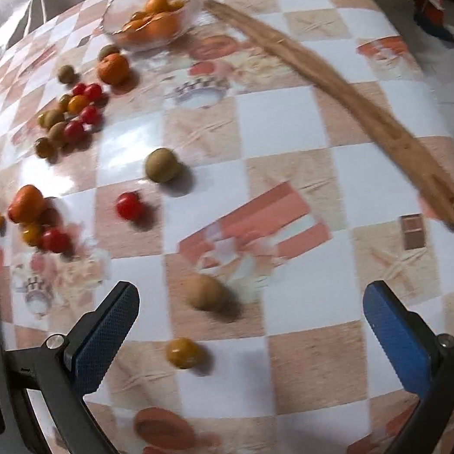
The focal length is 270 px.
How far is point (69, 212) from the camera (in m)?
0.201
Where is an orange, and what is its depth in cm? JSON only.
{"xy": [163, 26], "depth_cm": 20.8}
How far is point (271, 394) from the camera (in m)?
0.147
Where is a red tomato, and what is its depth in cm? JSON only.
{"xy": [129, 206], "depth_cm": 18.0}
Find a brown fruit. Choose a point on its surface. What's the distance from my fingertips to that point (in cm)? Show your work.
Where the fingertips would meet: at (252, 281), depth ~ 12.9 cm
Brown fruit: at (163, 165), depth ~ 17.8 cm
Forward = object depth - fingertip depth = 17.8 - 12.9 = 4.9 cm
Right of the fingertips ~ -6.1 cm
Down from the fingertips ~ -6.6 cm
Straight-line distance = sqrt(forward**2 + right**2 + down**2) = sqrt(4.9**2 + (-6.1)**2 + (-6.6)**2) = 10.2 cm
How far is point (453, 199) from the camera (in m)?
0.158
